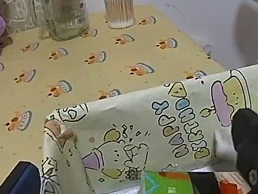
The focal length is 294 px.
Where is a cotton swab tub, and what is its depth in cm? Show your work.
Pixel: (119, 7)
Edge pixels: (105, 10), (134, 6)
Span in the image = √((134 - 105)² + (10 - 6)²) = 29 px
Actual span ≈ 5.7 cm
Distance from the camera = focal length · actual span / span in the image = 294 · 5.7 / 29 = 57.8 cm
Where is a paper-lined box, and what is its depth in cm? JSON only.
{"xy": [194, 112], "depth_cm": 20.9}
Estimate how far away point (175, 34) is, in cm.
51.0
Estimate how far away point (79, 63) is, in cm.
45.3
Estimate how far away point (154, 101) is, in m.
0.195
